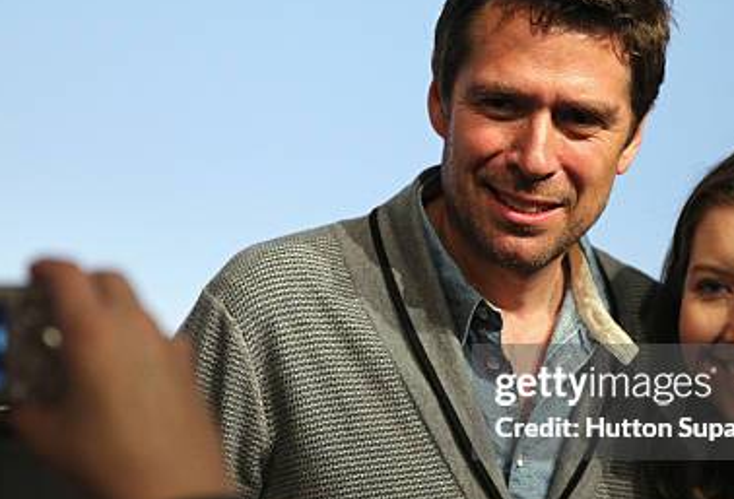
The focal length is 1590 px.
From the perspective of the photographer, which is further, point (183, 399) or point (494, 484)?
point (494, 484)

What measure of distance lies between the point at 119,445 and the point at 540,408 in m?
1.11

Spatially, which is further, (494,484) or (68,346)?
(494,484)

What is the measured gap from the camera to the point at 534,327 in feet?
5.55

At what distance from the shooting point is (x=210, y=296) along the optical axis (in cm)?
160

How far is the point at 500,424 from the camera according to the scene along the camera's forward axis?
1.61m

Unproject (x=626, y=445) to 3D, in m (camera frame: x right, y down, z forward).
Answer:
(0.27, 0.20, 1.65)

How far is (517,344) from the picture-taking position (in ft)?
5.47

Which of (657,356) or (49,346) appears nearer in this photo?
(49,346)

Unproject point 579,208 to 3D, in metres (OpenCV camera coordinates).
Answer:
(0.22, -0.04, 1.64)

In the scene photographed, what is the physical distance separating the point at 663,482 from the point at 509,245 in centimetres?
29

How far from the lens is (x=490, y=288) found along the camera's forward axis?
1682 millimetres

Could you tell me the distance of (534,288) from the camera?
1.69 meters

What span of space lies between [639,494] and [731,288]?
236mm

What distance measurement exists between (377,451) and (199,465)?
3.32 feet

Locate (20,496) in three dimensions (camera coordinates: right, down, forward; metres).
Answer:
(-0.45, 0.32, 2.05)

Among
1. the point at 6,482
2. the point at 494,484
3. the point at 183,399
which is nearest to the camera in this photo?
the point at 183,399

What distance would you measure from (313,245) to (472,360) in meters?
0.20

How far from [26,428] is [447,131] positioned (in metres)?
1.15

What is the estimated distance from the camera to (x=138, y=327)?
1.86 feet

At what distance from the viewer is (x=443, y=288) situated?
1.67m

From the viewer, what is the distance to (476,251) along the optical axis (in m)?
1.67

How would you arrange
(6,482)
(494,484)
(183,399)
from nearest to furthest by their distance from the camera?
1. (183,399)
2. (494,484)
3. (6,482)
